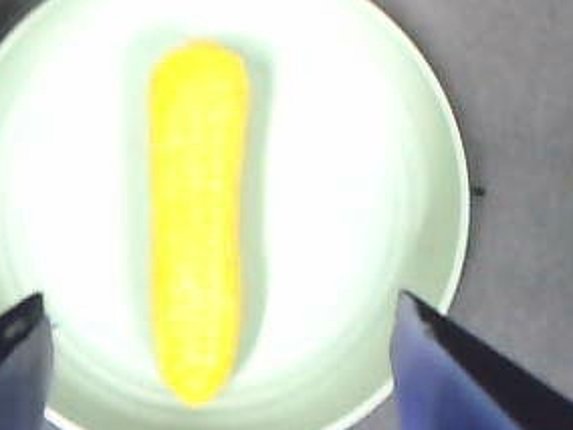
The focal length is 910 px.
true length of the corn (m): 0.14
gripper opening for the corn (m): 0.03
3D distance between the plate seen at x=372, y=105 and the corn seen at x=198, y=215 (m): 0.09
